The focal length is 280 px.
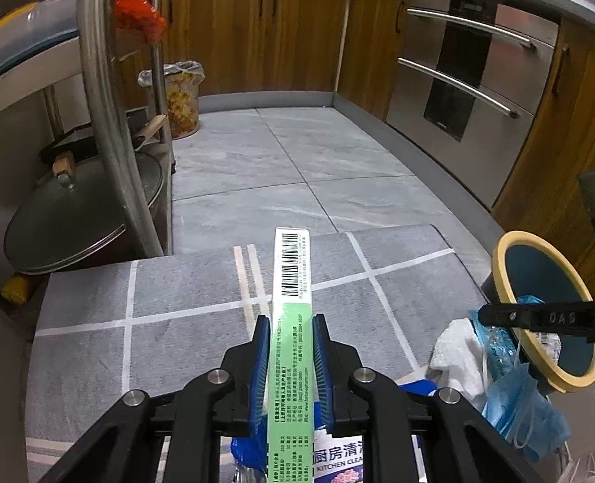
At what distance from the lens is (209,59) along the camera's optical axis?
3.432 feet

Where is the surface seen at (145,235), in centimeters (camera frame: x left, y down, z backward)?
(19.2, -1.0, -31.3)

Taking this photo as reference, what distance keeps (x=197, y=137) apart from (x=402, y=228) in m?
0.970

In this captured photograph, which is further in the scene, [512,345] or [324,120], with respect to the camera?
[324,120]

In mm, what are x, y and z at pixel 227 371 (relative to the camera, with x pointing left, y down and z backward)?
(22, 40, -77)

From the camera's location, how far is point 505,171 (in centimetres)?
57.9

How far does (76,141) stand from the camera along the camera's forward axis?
0.455 meters

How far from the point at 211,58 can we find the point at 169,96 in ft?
1.197

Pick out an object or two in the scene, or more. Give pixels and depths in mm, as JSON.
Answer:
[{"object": "grey mat", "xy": [184, 322], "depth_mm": 225}, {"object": "white cloth", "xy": [456, 349], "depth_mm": 199}, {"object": "blue kitchen wipes packet", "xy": [337, 461], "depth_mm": 132}, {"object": "lined waste bucket", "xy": [180, 94], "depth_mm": 889}, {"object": "pot lid", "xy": [81, 215], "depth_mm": 315}, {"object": "steel rack", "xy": [113, 121], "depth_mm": 205}]

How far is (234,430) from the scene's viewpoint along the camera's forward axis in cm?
6.1

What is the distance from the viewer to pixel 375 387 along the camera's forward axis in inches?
2.78

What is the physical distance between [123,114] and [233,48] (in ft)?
3.781

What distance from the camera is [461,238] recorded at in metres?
0.729

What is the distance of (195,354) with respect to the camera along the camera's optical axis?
20.6 cm

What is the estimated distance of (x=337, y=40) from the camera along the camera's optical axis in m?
1.151

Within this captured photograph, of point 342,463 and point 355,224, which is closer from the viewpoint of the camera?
point 342,463

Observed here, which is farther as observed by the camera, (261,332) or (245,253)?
(245,253)

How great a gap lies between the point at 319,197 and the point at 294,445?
73.4 cm
